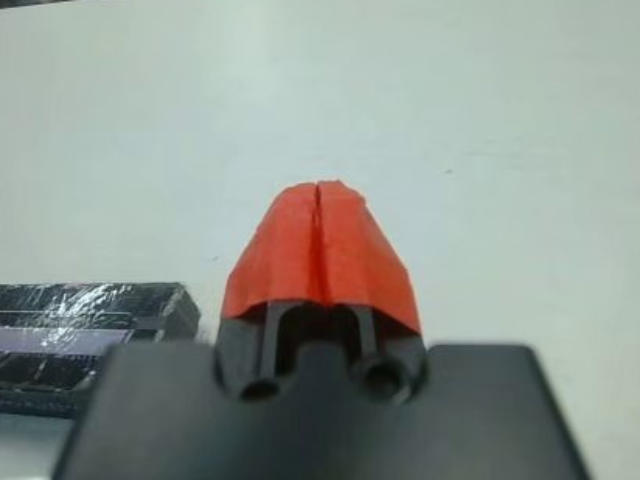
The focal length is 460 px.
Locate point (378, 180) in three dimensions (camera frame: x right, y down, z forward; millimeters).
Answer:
(36, -36, 286)

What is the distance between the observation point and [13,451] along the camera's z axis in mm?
194

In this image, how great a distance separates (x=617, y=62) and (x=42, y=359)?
16.04 inches

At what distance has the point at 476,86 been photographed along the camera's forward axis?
345mm

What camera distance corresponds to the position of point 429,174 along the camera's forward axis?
0.282 meters

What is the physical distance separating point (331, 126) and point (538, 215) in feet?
0.513

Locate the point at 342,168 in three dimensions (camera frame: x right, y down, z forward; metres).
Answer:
(0.014, -0.046, 0.299)

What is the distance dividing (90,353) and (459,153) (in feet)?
0.765

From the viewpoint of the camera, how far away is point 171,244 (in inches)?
10.69

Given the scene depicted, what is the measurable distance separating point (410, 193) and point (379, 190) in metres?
0.019

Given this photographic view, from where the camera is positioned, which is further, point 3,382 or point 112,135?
point 112,135

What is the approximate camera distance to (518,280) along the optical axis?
0.718ft

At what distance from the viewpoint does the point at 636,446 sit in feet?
0.534

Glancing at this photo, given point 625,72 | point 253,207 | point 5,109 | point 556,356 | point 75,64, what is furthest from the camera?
point 75,64

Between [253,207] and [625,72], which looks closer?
[253,207]

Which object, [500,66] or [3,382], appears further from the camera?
[500,66]

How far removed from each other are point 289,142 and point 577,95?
20.0cm

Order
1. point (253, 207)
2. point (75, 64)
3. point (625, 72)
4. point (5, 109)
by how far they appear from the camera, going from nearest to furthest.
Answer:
1. point (253, 207)
2. point (625, 72)
3. point (5, 109)
4. point (75, 64)

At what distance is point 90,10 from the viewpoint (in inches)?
24.85

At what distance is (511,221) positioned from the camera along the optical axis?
245mm

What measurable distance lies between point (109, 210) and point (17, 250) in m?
0.059

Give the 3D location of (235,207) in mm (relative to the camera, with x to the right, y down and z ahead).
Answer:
(-53, -20, 288)

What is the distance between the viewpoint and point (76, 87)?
1.479 feet
